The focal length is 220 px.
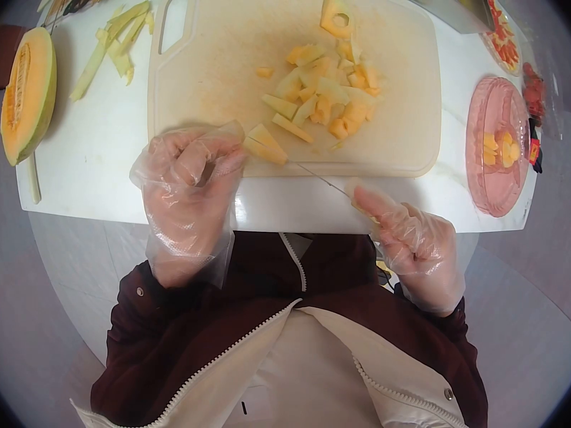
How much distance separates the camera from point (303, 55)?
0.511 feet

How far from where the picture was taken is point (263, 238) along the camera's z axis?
0.299 meters

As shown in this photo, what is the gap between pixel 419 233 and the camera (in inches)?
5.96

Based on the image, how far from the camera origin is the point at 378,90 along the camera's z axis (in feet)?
0.594

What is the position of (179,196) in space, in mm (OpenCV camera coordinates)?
(-76, -12, 145)

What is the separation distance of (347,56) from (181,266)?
261mm

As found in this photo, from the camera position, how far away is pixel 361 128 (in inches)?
7.96

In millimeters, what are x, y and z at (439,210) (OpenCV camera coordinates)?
(220, -4, 259)

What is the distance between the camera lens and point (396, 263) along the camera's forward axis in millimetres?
168

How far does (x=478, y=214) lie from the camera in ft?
0.934

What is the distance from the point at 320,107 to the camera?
18.1cm

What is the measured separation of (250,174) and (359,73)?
0.152 metres

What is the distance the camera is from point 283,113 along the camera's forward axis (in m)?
0.186

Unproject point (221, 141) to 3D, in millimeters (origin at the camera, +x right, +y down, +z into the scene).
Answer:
(-52, -59, 167)

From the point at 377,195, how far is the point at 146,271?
0.245 meters
